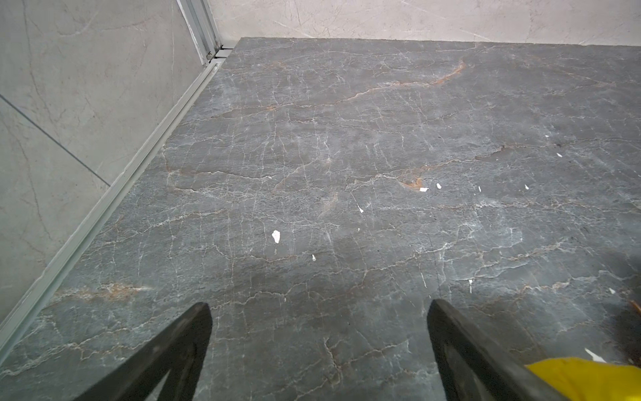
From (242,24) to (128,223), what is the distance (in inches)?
13.48

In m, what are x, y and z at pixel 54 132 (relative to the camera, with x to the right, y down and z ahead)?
(-0.254, -0.053, 0.215)

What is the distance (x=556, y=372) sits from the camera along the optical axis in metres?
0.094

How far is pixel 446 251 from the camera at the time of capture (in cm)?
16.3

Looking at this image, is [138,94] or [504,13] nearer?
[138,94]

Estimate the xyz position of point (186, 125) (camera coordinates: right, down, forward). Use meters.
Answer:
(-0.153, -0.070, 0.257)

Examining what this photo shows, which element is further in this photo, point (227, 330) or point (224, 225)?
point (224, 225)

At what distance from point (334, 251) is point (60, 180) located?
0.276 m

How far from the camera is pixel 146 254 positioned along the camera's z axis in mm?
173

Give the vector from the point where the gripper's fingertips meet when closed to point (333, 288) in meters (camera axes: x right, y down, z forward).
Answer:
(0.010, 0.010, 0.059)

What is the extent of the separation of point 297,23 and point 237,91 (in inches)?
6.54

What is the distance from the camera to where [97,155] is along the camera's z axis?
0.251 meters

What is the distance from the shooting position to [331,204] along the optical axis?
18.9 centimetres

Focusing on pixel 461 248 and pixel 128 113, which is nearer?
pixel 461 248

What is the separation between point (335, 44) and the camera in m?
0.349

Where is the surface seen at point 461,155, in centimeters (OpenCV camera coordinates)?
(13.4, -3.2, 21.3)

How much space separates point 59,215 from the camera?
0.221 metres

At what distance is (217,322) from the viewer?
0.145 meters

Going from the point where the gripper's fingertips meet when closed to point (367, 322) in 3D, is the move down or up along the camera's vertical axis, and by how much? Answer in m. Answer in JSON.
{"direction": "down", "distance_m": 0.026}

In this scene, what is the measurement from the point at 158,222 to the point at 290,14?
1.122 ft

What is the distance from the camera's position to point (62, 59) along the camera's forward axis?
218mm

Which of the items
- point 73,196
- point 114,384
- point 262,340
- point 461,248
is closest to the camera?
point 114,384

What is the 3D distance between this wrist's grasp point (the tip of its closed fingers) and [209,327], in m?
0.048

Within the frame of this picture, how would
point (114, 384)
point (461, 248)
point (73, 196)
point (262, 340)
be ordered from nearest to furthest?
point (114, 384), point (262, 340), point (461, 248), point (73, 196)

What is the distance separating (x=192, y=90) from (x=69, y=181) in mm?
178

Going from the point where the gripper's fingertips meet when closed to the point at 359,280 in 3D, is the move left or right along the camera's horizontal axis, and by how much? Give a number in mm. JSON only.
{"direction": "right", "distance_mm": 27}

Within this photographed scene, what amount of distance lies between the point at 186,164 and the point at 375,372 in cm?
22.5
